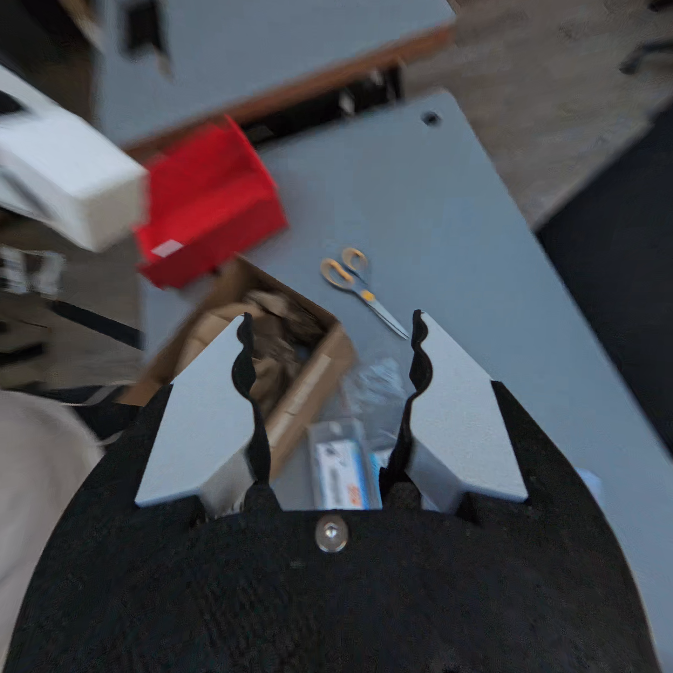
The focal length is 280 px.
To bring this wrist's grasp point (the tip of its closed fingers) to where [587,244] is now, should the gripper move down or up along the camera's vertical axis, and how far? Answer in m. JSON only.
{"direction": "up", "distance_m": 0.155}

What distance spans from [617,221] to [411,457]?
2.086 feet

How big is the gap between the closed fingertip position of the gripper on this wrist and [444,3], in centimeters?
75.9

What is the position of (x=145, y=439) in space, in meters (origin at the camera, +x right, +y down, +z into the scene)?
(-0.048, 0.026, 0.071)

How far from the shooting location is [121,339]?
1.50 metres

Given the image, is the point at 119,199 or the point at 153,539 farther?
the point at 119,199

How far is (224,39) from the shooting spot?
24.34 inches

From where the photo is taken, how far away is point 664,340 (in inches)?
16.84

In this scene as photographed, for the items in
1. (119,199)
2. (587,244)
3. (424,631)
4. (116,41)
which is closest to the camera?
(424,631)

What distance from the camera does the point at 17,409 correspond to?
1.056ft

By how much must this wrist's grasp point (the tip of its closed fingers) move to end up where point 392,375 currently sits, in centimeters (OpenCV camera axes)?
(9.2, 7.7, 30.1)

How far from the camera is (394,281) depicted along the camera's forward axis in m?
0.50

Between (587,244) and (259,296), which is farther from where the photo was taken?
(587,244)

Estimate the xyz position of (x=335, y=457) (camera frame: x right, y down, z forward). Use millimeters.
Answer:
(-1, 178, 415)

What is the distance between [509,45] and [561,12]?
38.0 cm

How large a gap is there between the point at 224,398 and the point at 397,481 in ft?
1.16

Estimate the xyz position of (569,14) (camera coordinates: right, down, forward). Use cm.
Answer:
(138.0, -190.9, 167.2)

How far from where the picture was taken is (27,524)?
28.3 cm

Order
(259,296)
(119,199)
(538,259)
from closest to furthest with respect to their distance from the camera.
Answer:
1. (119,199)
2. (259,296)
3. (538,259)

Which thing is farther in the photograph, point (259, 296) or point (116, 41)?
point (116, 41)

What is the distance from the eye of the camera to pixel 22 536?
27.7 centimetres

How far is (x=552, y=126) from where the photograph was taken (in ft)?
4.78

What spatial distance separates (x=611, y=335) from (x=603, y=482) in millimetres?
270

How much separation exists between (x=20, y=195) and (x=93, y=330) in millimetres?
1827

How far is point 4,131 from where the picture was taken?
150mm

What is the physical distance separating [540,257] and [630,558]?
42.0 cm

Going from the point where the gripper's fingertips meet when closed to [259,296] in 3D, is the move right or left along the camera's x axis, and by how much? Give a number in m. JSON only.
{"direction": "left", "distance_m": 0.096}
